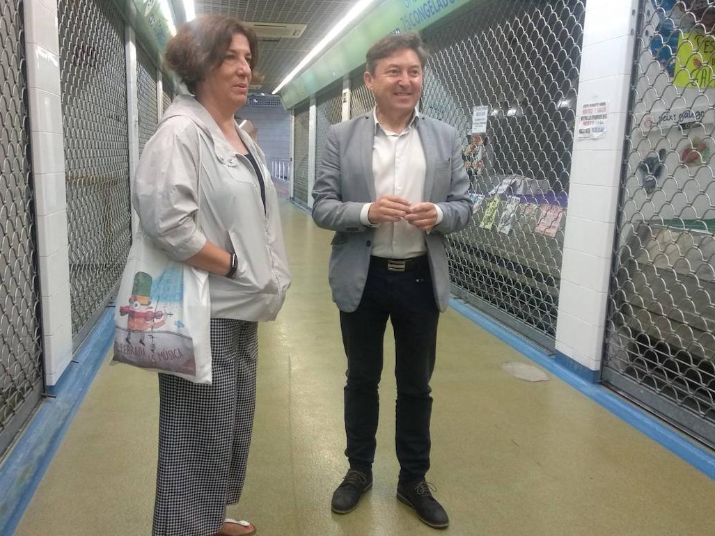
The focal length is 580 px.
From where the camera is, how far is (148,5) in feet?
16.2

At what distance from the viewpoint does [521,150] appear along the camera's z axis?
4128 millimetres

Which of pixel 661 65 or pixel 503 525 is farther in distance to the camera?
pixel 661 65

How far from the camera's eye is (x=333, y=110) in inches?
401

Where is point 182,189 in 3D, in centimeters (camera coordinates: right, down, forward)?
(-40, -18, 131)

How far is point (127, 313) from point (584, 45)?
9.18 ft

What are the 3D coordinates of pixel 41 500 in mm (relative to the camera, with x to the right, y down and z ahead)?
(-1066, 785, 1922)

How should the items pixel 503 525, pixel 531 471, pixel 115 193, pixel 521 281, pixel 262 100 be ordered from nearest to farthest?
pixel 503 525 < pixel 531 471 < pixel 521 281 < pixel 115 193 < pixel 262 100

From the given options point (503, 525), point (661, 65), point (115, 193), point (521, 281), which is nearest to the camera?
point (503, 525)

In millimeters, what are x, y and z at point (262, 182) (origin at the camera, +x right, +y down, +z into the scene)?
(-253, -225, 1530)

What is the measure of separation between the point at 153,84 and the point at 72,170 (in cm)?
433

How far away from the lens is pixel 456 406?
284 cm

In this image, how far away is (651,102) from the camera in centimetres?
277

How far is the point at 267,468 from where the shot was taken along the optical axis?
7.24 ft

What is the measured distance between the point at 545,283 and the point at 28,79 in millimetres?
2955

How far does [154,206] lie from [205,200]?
136mm

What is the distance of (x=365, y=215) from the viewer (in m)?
1.70

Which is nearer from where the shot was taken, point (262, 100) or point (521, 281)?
point (521, 281)

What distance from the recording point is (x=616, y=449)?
2.46 meters

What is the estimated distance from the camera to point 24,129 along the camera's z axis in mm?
2365

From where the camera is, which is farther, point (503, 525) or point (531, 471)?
point (531, 471)

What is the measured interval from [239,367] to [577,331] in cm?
217

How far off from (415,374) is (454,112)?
3634mm
